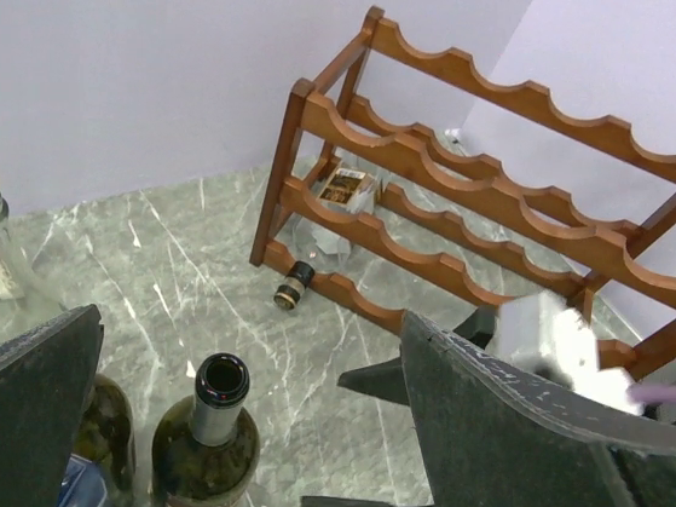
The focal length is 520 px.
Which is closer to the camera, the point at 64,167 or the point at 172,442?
the point at 172,442

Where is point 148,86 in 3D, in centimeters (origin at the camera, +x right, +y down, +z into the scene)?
(-22.8, -20.1, 60.5)

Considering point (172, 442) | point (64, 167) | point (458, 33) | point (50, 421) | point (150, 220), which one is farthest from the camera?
point (458, 33)

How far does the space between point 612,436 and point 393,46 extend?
2.103 feet

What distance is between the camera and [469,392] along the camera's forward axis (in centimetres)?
10.2

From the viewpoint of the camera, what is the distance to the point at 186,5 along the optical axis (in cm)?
55.8

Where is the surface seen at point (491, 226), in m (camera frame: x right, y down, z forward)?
(0.239, -0.042, 0.865)

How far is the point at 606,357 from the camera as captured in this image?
56.4 cm

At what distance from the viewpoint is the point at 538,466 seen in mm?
78

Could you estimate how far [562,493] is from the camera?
0.071m

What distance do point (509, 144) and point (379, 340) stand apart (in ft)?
1.601

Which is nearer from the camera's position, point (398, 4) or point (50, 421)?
point (50, 421)

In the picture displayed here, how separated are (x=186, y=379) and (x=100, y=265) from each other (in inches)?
7.32

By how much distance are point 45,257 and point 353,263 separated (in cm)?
40.2

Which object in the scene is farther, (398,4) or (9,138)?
(398,4)

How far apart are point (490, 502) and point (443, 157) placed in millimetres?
660

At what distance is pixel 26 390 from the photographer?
0.317 feet

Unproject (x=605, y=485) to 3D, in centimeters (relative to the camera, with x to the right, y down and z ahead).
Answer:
(3.0, 2.7, 6.3)

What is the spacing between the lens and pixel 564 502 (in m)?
0.071

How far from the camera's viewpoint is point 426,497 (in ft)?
1.831

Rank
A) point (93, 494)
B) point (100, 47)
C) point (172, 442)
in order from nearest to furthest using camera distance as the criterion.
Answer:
1. point (93, 494)
2. point (172, 442)
3. point (100, 47)

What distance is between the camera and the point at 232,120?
2.347ft

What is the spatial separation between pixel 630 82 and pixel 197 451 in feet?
2.478
